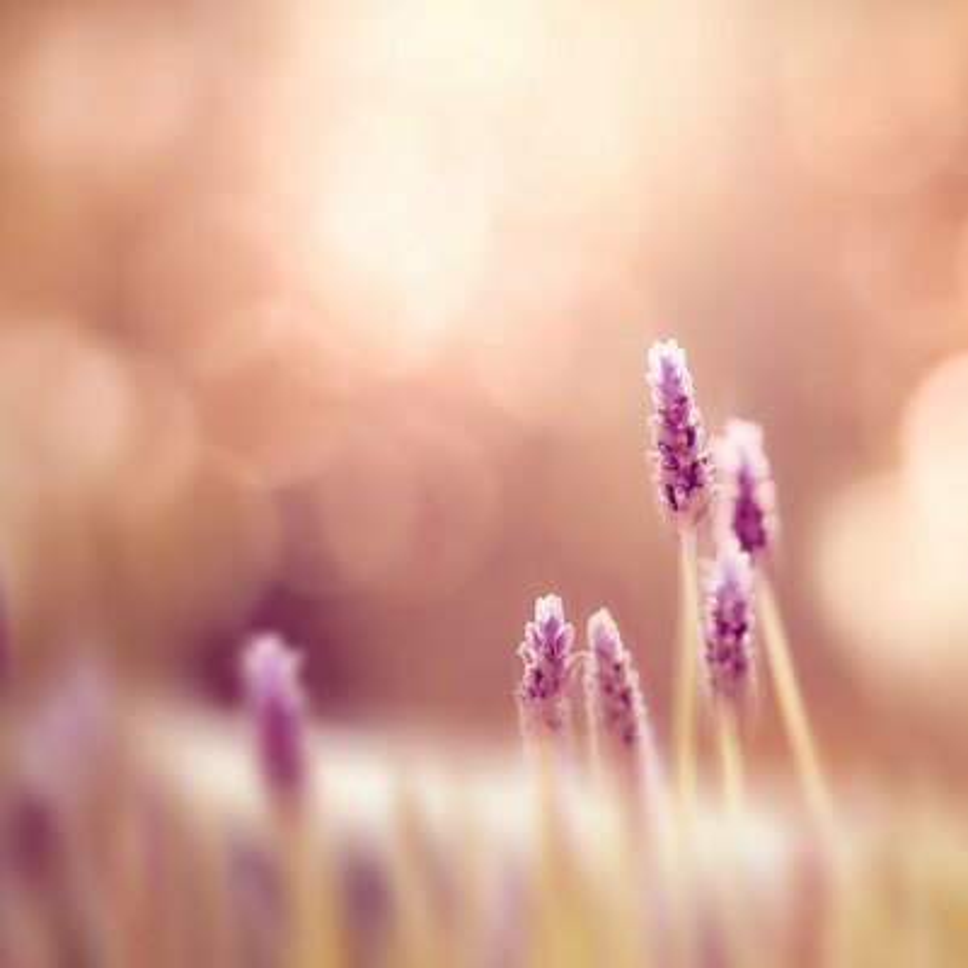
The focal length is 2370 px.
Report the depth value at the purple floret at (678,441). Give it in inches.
16.9 inches
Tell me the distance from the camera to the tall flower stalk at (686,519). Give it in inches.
16.8 inches
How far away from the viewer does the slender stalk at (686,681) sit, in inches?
17.9 inches
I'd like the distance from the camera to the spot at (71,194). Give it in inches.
25.2 inches
